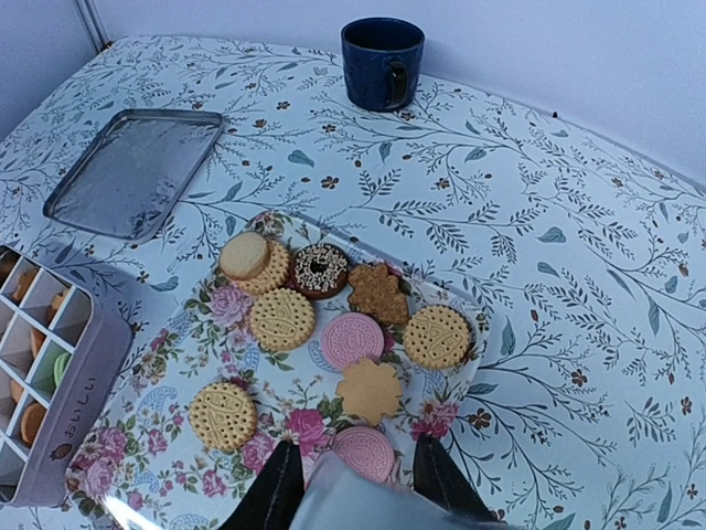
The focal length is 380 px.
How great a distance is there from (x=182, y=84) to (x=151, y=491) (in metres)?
0.494

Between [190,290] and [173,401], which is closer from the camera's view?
[173,401]

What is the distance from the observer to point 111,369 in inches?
9.65

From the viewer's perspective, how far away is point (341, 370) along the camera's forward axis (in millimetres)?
251

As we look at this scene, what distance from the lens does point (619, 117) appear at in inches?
15.48

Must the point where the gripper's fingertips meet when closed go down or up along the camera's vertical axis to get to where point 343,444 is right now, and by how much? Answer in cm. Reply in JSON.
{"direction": "down", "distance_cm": 6.3}

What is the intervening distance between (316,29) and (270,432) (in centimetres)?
51.4

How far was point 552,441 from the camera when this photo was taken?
22.7 cm

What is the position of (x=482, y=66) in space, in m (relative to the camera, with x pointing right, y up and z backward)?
(0.170, 0.259, -0.432)

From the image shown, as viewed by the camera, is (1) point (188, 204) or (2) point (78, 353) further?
(1) point (188, 204)

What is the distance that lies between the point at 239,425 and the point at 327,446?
0.059 meters

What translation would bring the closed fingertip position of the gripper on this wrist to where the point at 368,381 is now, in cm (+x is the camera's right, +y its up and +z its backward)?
(0.8, -2.5, -14.3)

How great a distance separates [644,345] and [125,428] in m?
0.435

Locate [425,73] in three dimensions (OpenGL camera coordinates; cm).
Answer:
(9.9, 26.2, -47.2)

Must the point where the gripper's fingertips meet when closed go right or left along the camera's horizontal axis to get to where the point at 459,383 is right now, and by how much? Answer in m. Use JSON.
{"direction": "right", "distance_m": 0.071}

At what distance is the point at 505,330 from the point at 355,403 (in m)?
0.130

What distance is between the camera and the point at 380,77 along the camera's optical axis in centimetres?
35.7

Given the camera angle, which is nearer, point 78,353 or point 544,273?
point 78,353

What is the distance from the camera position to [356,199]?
33.8cm

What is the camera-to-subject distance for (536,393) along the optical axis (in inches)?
9.71

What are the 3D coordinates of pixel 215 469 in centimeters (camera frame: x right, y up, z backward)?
(-9.4, -14.1, -21.8)

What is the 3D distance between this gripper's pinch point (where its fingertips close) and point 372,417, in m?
0.141

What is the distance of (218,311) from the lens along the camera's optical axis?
280 mm

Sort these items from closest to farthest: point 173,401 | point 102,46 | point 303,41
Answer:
point 173,401, point 303,41, point 102,46

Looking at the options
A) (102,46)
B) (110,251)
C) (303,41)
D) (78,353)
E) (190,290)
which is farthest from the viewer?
(102,46)

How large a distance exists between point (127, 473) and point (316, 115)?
39.4 cm

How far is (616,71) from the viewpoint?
0.346m
